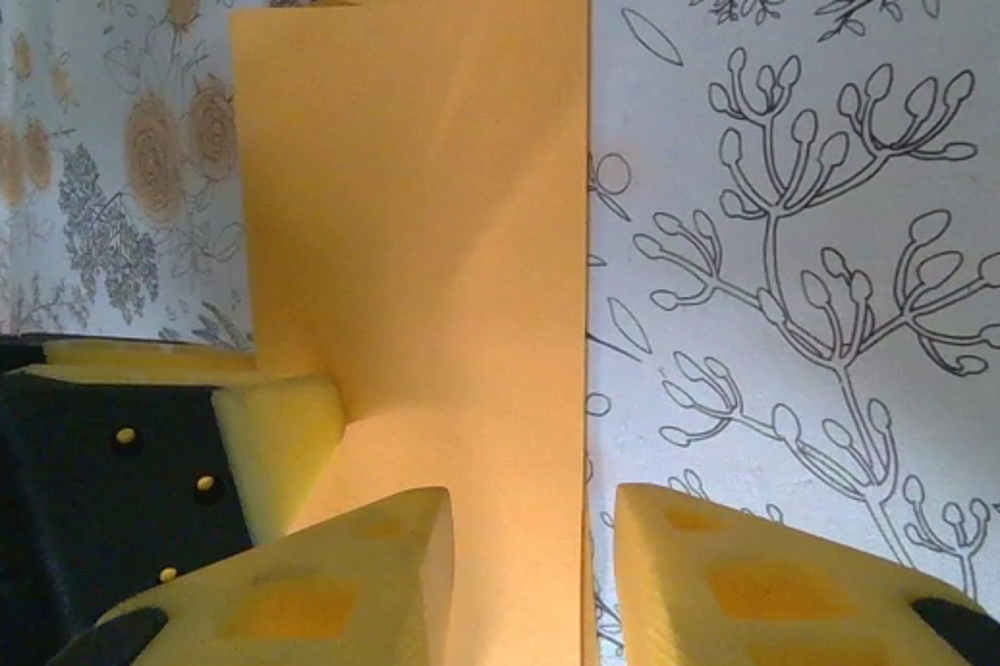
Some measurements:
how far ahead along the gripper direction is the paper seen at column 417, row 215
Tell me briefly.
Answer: 7.3 centimetres from the fingertips.
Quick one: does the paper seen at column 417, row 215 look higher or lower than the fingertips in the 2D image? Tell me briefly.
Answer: In the 2D image, the paper seen at column 417, row 215 appears higher than the fingertips.
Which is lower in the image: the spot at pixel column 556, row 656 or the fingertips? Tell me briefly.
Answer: The spot at pixel column 556, row 656 is lower in the image.
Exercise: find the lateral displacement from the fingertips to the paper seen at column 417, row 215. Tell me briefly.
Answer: 2.3 centimetres to the left.
